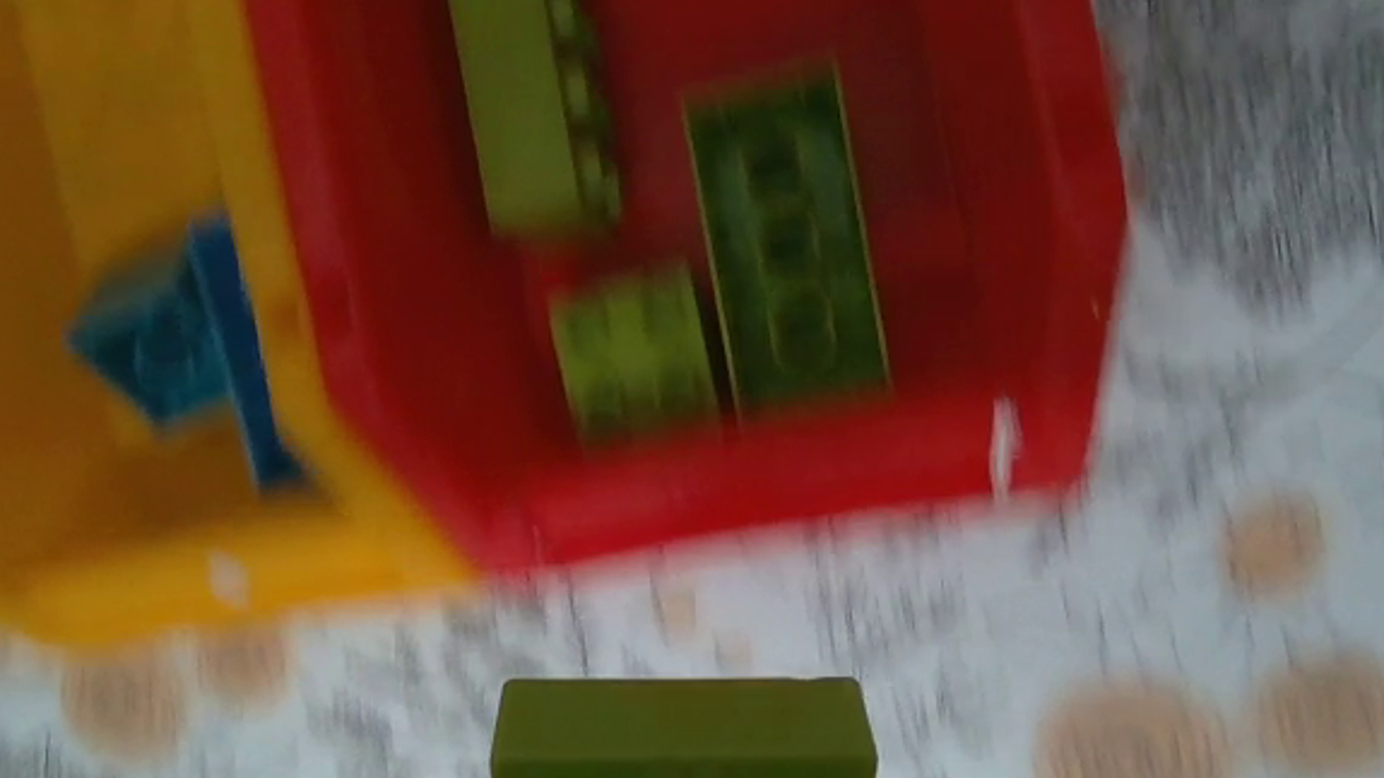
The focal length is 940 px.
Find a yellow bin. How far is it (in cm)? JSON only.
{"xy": [75, 97], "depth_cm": 23.8}
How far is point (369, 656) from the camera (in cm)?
24.3
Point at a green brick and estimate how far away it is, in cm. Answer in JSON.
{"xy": [771, 152], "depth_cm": 18.5}
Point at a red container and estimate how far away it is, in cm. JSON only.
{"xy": [963, 44], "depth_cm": 16.2}
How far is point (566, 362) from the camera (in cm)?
19.9
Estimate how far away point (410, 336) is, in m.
0.161
